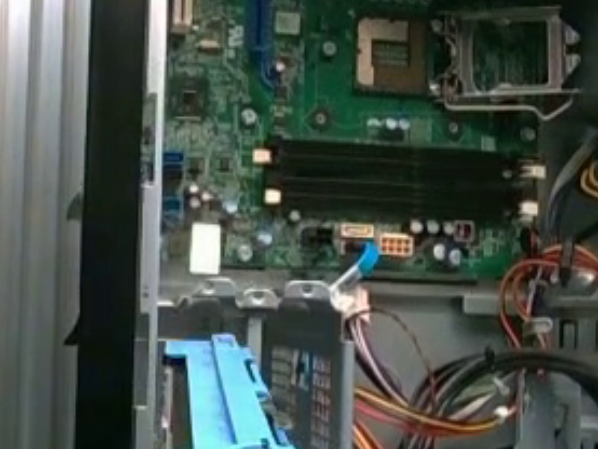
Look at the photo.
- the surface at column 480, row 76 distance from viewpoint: 50 centimeters.
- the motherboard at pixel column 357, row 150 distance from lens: 47 centimeters.
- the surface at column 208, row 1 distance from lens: 46 centimeters.
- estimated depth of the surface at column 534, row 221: 50 centimeters.
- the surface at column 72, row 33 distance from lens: 46 centimeters.
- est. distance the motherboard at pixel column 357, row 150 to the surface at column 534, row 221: 11 centimeters.
